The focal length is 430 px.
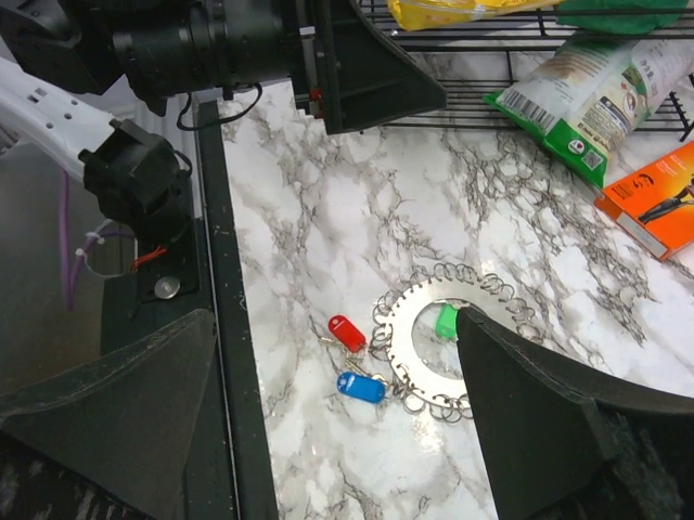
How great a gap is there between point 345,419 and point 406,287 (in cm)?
15.5

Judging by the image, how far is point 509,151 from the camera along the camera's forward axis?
22.33 inches

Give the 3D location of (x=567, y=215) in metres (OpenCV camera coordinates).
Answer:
(0.260, -0.056, 0.505)

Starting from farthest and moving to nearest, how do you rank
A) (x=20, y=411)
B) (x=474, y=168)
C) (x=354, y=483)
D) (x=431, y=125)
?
1. (x=431, y=125)
2. (x=474, y=168)
3. (x=354, y=483)
4. (x=20, y=411)

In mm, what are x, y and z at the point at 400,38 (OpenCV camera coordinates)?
(76, -334, 630)

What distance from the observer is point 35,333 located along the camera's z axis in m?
0.48

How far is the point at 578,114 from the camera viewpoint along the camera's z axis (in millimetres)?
492

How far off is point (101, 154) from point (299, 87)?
24.7cm

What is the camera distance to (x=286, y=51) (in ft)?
0.87

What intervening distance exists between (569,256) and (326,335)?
0.935 ft

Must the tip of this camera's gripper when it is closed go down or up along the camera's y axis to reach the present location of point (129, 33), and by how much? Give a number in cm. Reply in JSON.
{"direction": "up", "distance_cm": 15.6}

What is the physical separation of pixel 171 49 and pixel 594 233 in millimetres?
465

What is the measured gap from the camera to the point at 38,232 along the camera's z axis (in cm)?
55.6

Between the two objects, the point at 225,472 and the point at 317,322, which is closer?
the point at 225,472

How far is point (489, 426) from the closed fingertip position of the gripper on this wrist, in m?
0.06

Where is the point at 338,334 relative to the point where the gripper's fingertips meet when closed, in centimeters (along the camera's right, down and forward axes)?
(-0.5, 5.5, 29.3)

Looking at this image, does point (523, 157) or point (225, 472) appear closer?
point (225, 472)

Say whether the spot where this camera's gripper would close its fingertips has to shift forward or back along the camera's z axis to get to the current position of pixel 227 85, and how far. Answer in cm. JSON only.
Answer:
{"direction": "forward", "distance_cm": 13.3}

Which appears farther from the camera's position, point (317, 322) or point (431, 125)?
point (431, 125)

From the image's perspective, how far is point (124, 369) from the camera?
9.3 cm

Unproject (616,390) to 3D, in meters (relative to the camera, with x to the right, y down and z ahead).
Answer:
(0.048, 0.023, 0.076)

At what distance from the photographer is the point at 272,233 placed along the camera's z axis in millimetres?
527

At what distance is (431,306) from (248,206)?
10.51 inches

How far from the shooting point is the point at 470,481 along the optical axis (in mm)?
367

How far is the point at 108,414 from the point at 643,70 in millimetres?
610

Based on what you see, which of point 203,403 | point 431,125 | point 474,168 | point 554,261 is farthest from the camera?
point 431,125

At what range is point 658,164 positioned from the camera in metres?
0.50
